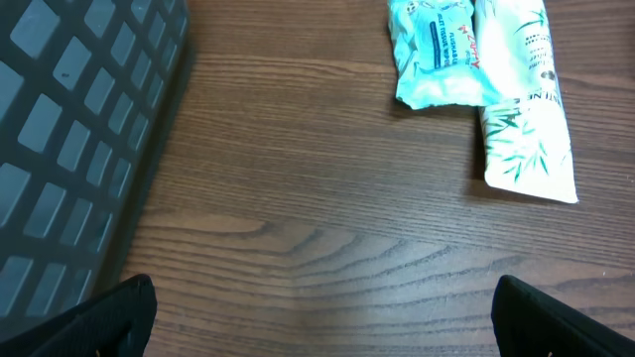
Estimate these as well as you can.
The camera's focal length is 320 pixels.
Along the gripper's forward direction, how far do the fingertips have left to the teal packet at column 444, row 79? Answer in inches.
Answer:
Approx. 7.3in
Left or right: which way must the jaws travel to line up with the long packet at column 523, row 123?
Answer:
Right
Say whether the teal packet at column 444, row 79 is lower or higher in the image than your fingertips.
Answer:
Higher
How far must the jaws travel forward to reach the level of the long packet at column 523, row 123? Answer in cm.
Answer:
Approx. 14.6cm
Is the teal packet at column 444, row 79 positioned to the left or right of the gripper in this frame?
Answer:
Right
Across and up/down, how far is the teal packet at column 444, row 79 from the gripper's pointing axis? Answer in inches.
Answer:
3.8in to the right; 1.3in up
